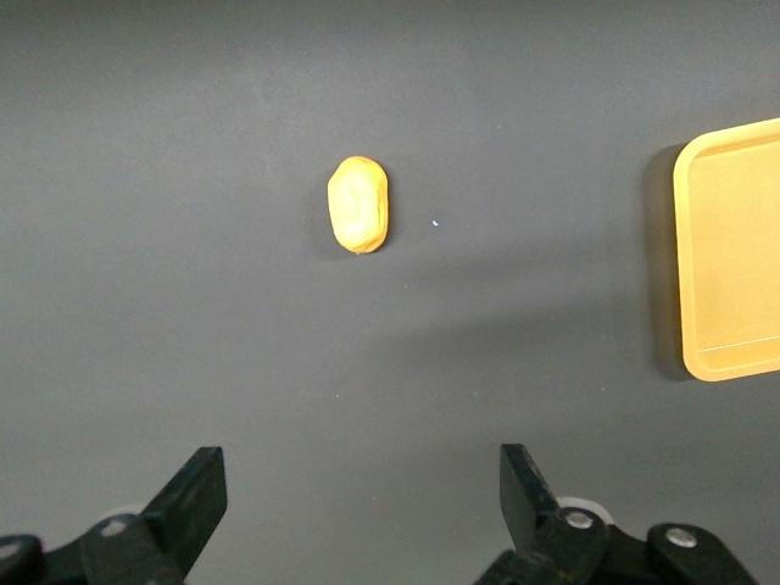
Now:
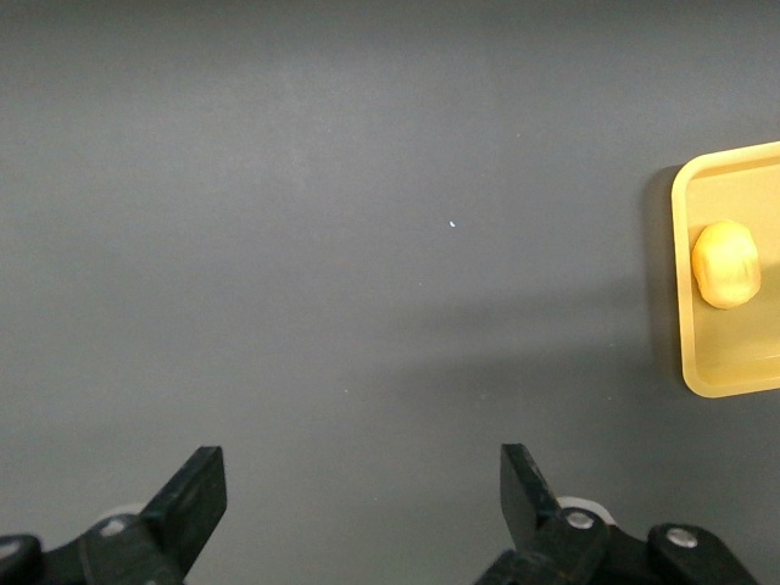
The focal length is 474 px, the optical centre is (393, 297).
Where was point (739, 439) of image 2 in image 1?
[742, 420]
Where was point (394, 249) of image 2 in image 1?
[378, 251]
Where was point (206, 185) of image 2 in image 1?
[179, 198]
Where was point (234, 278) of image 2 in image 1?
[217, 291]
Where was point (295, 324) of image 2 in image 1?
[283, 334]
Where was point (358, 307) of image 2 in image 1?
[346, 313]
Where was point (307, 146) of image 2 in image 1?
[280, 151]
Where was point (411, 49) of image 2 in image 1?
[381, 39]
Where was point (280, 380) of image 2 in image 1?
[273, 390]
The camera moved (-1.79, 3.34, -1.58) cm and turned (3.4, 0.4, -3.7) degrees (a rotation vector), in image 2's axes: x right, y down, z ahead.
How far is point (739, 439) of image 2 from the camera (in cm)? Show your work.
In image 1: (742, 420)
Lens distortion: small
Without the rotation = (742, 420) rotated by (-3.4, -0.4, 3.7) degrees = (734, 472)
Parallax in y = 472 − 439 = 33 px
Pixels from centre = 472 − 297 = 175 px
Depth = (focal length × move down − pixels from centre × move ahead) ÷ parallax = (474 × 3.34 − 175 × (-1.58)) ÷ 33 = (1583.16 − (-276.5)) ÷ 33 = 1859.66 ÷ 33 = 56.4 cm
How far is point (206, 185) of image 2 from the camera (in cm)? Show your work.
In image 1: (179, 198)
Lens distortion: small
Without the rotation = (179, 198) rotated by (-3.4, -0.4, 3.7) degrees = (183, 213)
Parallax in y = 213 − 185 = 28 px
Pixels from centre = 213 − 297 = -84 px
Depth = (focal length × move down − pixels from centre × move ahead) ÷ parallax = (474 × 3.34 − (-84) × (-1.58)) ÷ 28 = (1583.16 − 132.72) ÷ 28 = 1450.44 ÷ 28 = 51.8 cm
